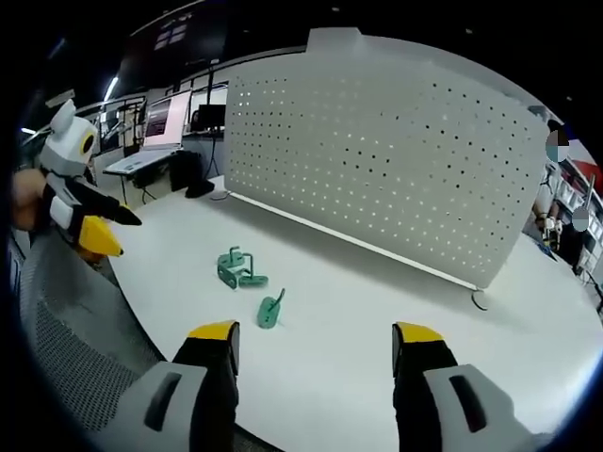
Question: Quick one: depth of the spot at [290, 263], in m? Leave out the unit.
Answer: 0.330

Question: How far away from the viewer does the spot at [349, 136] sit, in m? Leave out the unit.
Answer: 0.320

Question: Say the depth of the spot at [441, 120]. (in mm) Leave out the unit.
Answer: 231

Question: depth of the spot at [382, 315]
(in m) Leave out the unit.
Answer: 0.254

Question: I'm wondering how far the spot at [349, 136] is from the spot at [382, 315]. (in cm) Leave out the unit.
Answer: 29.8

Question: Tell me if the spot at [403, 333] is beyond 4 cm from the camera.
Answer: yes

